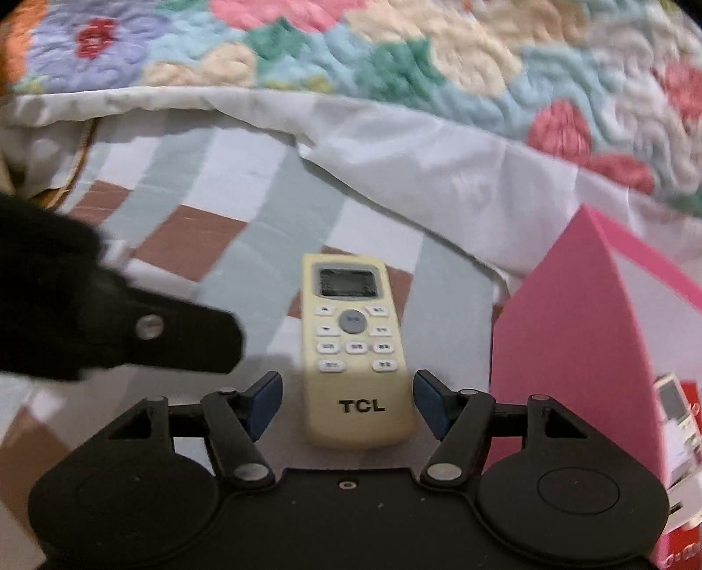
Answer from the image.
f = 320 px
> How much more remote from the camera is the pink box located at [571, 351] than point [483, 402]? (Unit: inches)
1.0
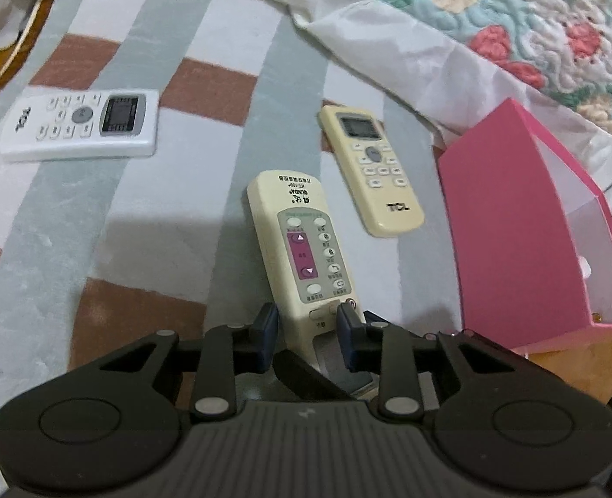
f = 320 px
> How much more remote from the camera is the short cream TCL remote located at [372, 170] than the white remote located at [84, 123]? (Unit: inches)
3.0
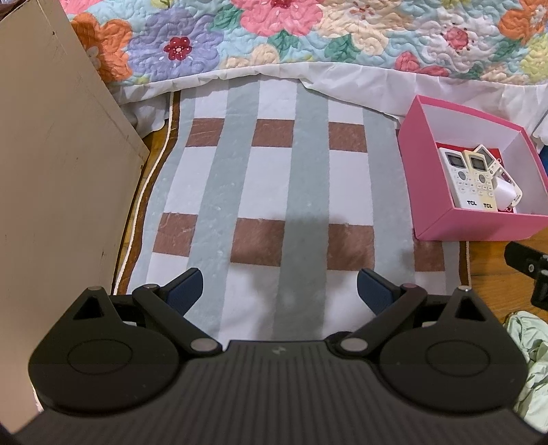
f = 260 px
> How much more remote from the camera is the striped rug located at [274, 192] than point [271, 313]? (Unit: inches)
3.0
